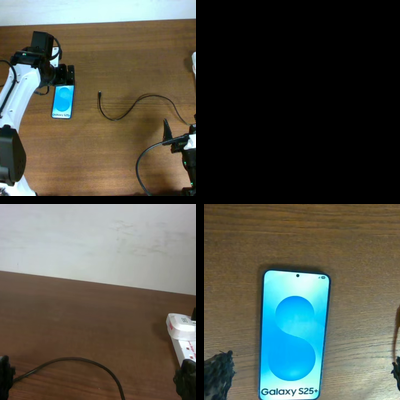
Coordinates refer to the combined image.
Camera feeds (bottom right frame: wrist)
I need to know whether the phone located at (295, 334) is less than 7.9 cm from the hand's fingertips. nope
